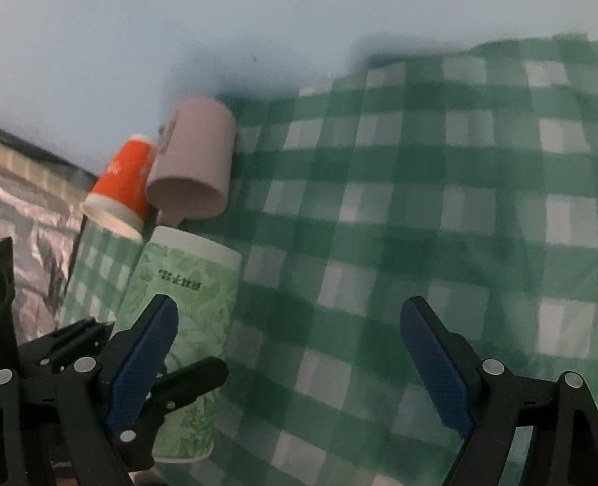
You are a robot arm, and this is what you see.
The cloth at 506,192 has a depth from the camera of 0.157 m.
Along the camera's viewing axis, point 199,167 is 0.235 m out.
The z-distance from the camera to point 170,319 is 0.108 m.
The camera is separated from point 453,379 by 0.074 m.
